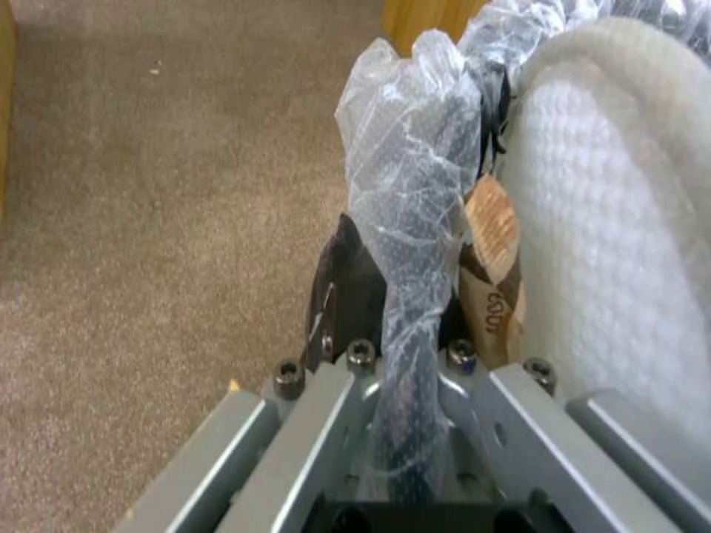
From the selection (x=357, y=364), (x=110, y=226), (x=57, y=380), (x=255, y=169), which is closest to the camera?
(x=357, y=364)

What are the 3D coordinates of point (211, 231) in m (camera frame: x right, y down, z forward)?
(-0.173, -0.035, 0.433)

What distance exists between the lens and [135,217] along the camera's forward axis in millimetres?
417

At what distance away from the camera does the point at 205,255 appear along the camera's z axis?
1.362 ft

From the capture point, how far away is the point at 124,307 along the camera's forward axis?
1.191 ft

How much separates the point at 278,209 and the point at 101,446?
0.271 meters

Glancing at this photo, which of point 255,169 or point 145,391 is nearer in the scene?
point 145,391

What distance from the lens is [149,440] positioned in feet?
1.024

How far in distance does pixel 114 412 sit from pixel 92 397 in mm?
23

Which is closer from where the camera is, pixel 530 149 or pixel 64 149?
pixel 530 149

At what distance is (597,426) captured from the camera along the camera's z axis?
7.6 centimetres

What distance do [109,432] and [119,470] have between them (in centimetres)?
2.8

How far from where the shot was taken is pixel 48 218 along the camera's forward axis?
1.276ft

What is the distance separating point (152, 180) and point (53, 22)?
0.306 m

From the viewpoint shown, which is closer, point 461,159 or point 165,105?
point 461,159

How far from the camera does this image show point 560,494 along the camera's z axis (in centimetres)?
6.6

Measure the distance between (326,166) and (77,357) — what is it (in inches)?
13.75

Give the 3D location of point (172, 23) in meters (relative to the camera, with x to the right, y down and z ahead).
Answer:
(-0.319, -0.324, 0.622)

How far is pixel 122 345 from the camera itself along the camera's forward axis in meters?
0.345

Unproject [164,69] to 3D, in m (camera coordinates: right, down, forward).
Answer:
(-0.298, -0.236, 0.557)

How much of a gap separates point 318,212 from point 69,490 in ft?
1.096

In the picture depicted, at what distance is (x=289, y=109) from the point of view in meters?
0.587

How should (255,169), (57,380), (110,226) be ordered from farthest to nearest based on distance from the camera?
1. (255,169)
2. (110,226)
3. (57,380)
